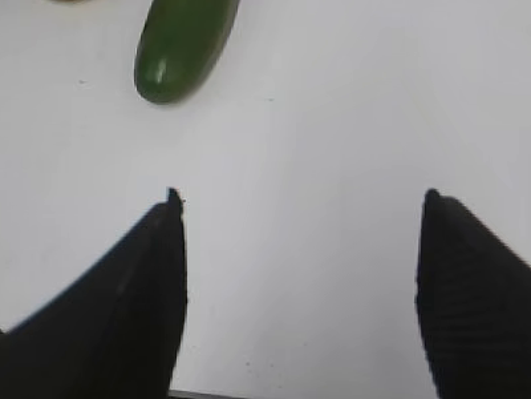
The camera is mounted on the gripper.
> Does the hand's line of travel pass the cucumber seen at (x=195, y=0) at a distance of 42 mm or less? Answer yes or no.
No.
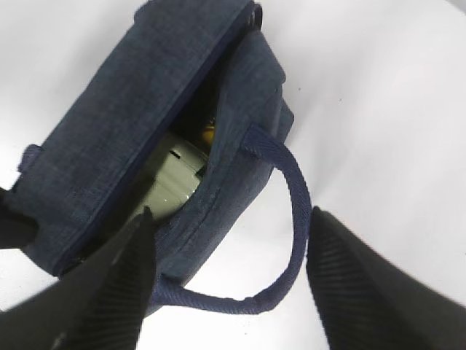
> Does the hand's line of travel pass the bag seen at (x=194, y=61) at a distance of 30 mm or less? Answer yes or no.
No.
